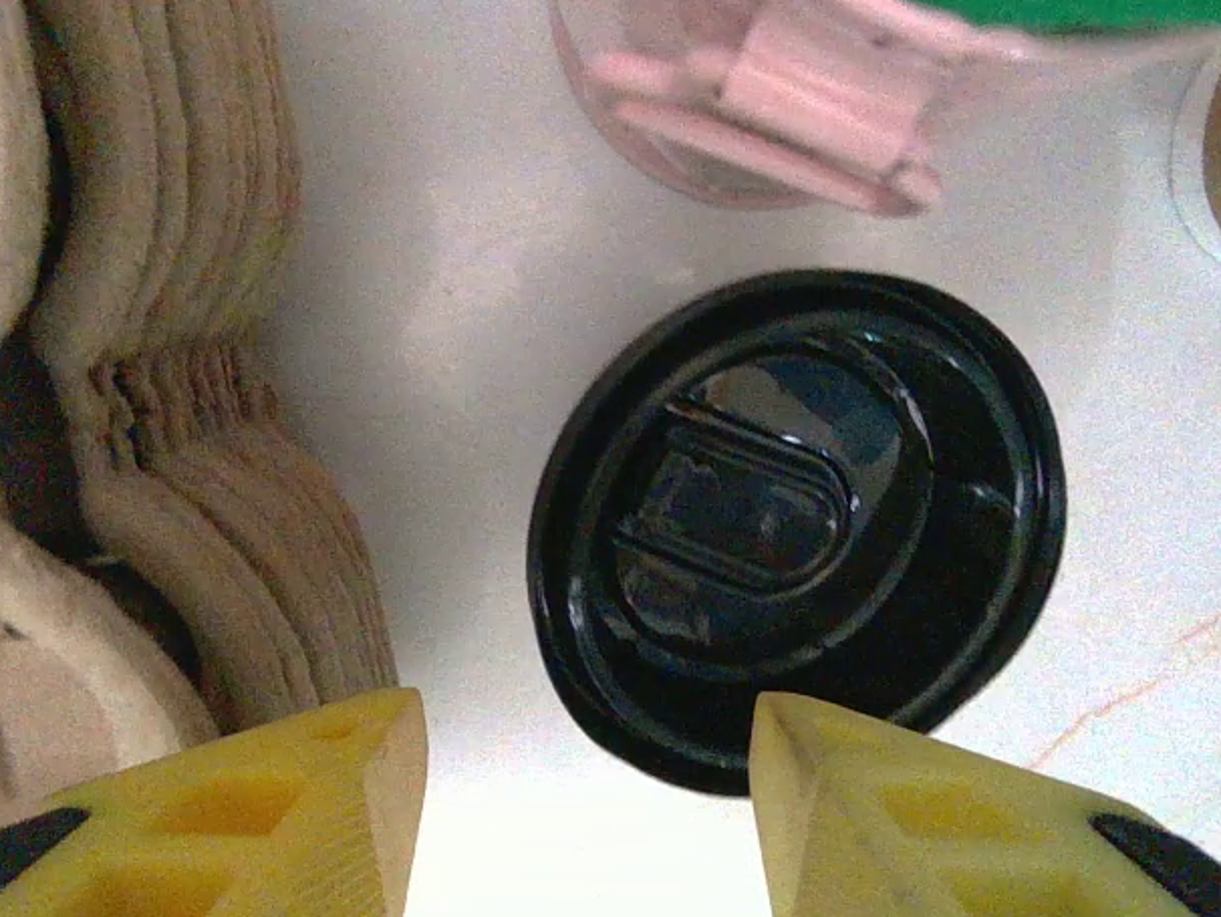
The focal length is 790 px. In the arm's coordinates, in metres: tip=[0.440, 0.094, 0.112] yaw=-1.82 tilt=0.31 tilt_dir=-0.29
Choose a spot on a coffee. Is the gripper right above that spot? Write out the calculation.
Coffee: pixel (796, 529)
Where the gripper would land: (588, 628)
Offset right in the image ~ 0.040 m
Offset up in the image ~ 0.009 m
Image right, in the arm's axes = (cos(yaw), sin(yaw)) = (cos(-1.82), sin(-1.82)) = (-0.247, -0.969)
Image up, in the arm's axes = (-sin(yaw), cos(yaw)) = (0.969, -0.247)
Move = offset right * image right + offset up * image up = 0.040 * (-0.247, -0.969) + 0.009 * (0.969, -0.247) = (-0.001, -0.041) m
New position = tip + move = (0.440, 0.094) + (-0.001, -0.041) = (0.439, 0.053) m
Distance to move = sqrt((-0.001)**2 + (-0.041)**2) = 0.041 m
Lined up (within 0.02 m)? 0.041 >= 0.02, so no
